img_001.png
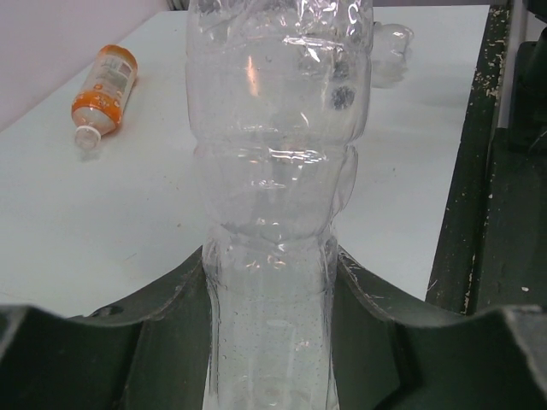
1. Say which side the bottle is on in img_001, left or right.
left
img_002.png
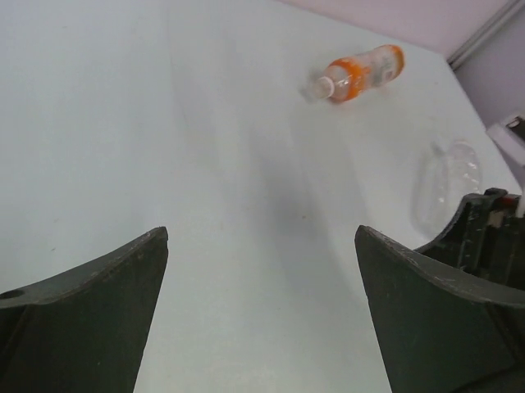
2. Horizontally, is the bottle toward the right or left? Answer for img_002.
right
